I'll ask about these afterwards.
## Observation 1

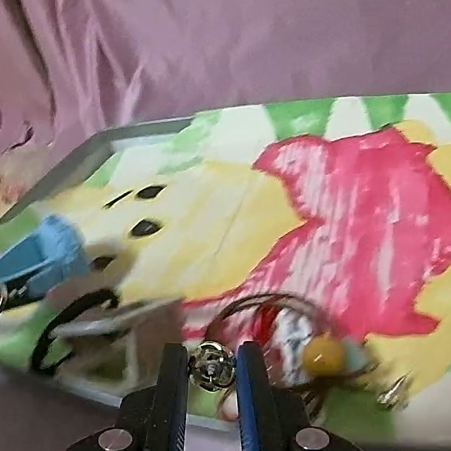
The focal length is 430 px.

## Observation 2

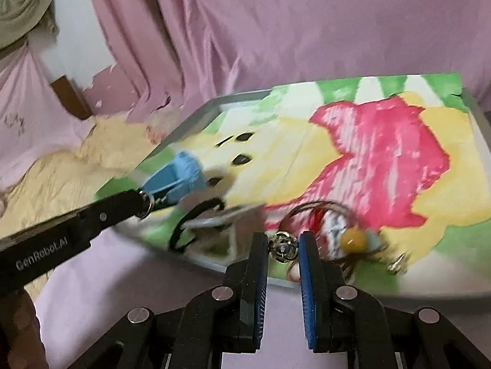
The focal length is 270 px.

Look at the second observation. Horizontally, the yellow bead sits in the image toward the right.
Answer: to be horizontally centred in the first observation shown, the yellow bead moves left.
